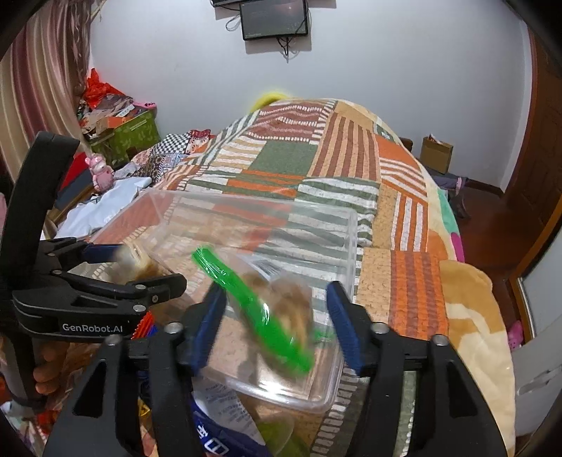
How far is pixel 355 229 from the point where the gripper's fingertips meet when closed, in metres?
0.083

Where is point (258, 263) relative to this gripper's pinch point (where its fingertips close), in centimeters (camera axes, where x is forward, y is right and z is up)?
(10.5, -1.8, 0.4)

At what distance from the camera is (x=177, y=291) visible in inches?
5.77

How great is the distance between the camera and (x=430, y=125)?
1086 millimetres

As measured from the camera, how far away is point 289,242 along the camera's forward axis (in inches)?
9.94

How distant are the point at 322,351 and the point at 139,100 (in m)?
2.034

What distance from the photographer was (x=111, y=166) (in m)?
1.223

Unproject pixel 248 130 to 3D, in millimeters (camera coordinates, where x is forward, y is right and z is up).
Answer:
(465, -60, 240)

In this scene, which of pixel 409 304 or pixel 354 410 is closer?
pixel 354 410

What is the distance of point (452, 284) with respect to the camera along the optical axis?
187 mm

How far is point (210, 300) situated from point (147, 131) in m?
1.777

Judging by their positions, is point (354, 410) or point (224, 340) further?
point (224, 340)

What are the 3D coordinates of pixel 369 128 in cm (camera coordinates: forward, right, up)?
(49.2, 25.5, 27.9)

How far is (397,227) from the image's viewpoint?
11.00 inches

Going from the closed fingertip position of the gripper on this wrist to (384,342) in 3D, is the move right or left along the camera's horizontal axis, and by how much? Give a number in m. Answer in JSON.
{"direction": "right", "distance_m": 0.039}

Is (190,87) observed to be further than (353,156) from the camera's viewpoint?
Yes

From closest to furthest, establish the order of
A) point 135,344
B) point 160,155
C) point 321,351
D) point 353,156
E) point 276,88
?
1. point 135,344
2. point 321,351
3. point 353,156
4. point 160,155
5. point 276,88

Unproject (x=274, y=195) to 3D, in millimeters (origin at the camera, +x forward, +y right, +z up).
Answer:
(320, 0, 56)

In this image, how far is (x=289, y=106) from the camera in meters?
0.507

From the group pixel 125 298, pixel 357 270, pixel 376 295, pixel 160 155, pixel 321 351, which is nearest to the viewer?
pixel 125 298

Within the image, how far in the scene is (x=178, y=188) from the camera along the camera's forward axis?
0.363 metres

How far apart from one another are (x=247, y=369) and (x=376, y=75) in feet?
4.982

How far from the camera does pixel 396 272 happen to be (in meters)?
0.206

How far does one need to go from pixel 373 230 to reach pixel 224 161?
0.304m

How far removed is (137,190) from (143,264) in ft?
2.286

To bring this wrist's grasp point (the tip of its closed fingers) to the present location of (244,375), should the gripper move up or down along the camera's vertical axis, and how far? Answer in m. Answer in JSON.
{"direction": "down", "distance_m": 0.076}

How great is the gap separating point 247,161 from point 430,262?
0.348 metres
